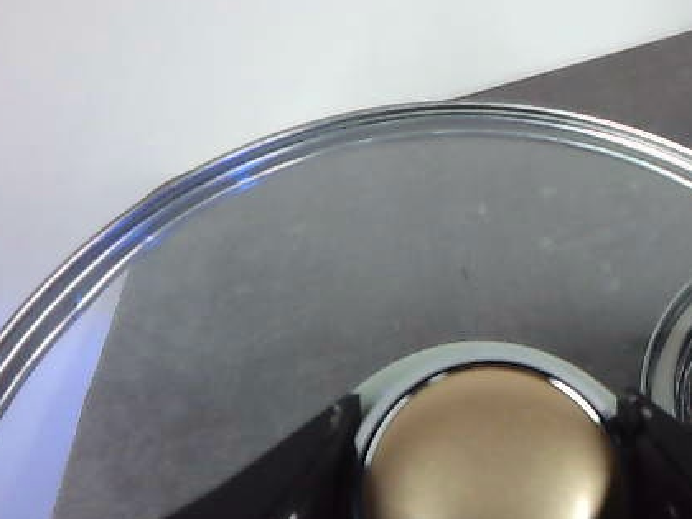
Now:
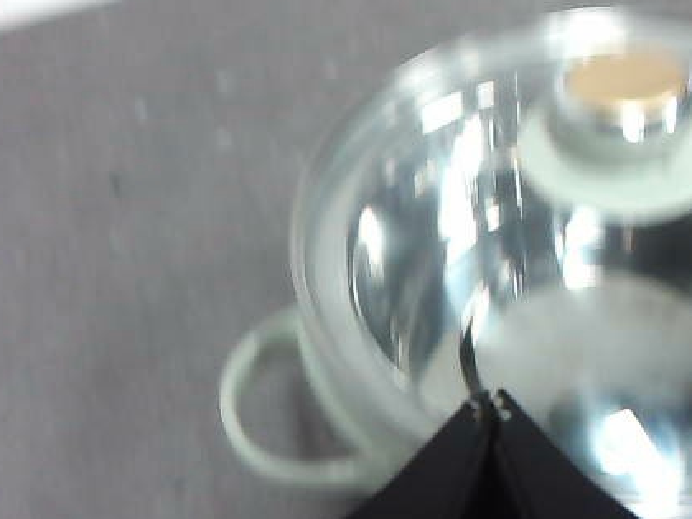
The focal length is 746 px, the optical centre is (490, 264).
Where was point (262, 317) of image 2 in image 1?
hidden
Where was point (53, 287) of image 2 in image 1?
hidden
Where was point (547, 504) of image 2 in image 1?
on the gripper
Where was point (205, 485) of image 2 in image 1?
out of view
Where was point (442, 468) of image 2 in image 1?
on the gripper
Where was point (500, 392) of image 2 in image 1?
on the gripper
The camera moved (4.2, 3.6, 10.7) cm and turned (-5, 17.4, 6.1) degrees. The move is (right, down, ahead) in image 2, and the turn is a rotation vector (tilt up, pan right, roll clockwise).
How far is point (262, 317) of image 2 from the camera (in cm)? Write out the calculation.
In image 1: hidden, so can't triangulate
Depth ≈ 41.8 cm
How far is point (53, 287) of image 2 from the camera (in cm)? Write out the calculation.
In image 1: hidden, so can't triangulate
Depth ≈ 44.4 cm
